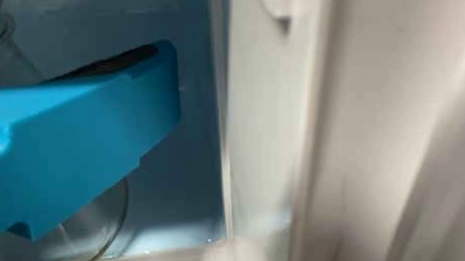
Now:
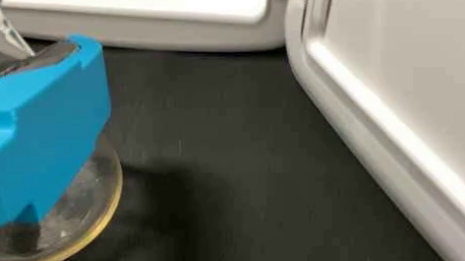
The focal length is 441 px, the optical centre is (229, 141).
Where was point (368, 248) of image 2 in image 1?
out of view
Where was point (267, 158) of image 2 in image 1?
out of view
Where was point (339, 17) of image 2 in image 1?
out of view
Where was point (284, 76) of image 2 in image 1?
out of view
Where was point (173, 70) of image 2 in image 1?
out of view
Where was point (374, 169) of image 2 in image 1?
out of view
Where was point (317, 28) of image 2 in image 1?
out of view
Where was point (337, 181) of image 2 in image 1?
out of view
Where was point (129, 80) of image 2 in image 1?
out of view
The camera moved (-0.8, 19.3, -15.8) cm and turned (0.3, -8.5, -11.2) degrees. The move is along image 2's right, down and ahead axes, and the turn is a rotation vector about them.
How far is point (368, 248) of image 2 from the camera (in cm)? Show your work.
Same point in image 1: out of view, so can't triangulate
Depth ≈ 21.6 cm
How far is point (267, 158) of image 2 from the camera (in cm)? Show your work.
Same point in image 1: out of view, so can't triangulate
Depth ≈ 25.9 cm
